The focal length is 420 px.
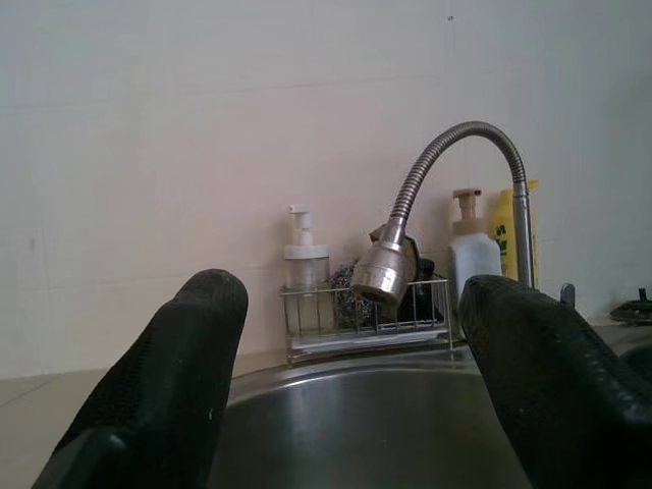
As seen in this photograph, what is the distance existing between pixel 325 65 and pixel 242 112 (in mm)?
125

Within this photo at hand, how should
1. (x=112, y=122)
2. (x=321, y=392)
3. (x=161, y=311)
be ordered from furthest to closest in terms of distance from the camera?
(x=112, y=122)
(x=321, y=392)
(x=161, y=311)

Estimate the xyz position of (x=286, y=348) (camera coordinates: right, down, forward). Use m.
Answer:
(-0.048, 0.122, 0.499)

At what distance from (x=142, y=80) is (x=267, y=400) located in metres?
0.43

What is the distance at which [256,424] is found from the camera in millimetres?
384

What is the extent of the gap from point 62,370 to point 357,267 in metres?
0.46

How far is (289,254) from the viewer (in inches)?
19.78

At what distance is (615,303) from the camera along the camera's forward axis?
56.9 cm

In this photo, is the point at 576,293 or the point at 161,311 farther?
the point at 576,293

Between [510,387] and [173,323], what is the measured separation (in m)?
0.07

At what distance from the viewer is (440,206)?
0.54 metres

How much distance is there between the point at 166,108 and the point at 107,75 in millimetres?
85

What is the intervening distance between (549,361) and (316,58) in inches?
21.30

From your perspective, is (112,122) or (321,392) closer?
(321,392)

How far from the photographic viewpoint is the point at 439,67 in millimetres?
544

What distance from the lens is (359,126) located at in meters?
0.54

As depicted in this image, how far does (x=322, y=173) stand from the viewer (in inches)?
21.13

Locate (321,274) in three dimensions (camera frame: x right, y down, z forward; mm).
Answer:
(-5, 31, 494)

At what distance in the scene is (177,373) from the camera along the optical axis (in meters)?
0.06

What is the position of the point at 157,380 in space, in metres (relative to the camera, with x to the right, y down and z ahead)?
(-0.025, 0.020, 0.061)

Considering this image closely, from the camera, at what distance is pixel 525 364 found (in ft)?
0.24

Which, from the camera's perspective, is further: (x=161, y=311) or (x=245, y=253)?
(x=245, y=253)

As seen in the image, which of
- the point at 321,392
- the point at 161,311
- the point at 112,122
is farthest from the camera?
the point at 112,122
